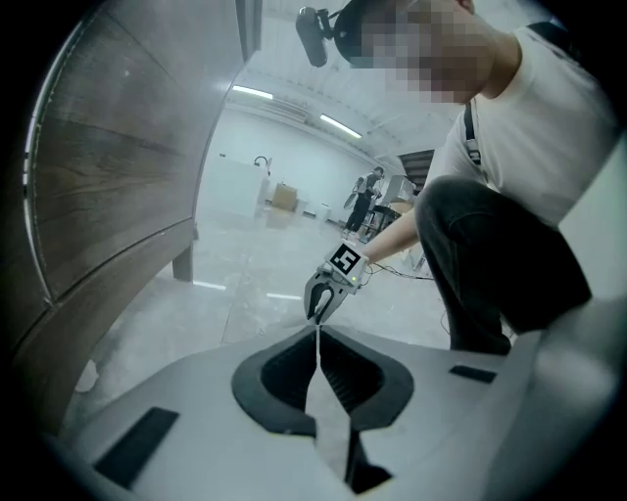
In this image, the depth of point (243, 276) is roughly fifty-five centimetres.
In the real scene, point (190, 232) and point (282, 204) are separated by three hundred seventy-eight centimetres, point to point.
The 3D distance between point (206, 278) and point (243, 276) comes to fourteen centimetres.
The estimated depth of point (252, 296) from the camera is forty-six centimetres.
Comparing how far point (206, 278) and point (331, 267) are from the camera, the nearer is point (331, 267).
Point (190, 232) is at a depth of thirty-one centimetres.
